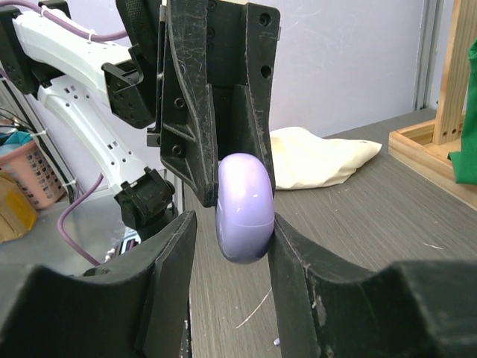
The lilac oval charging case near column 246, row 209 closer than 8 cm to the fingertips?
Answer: yes
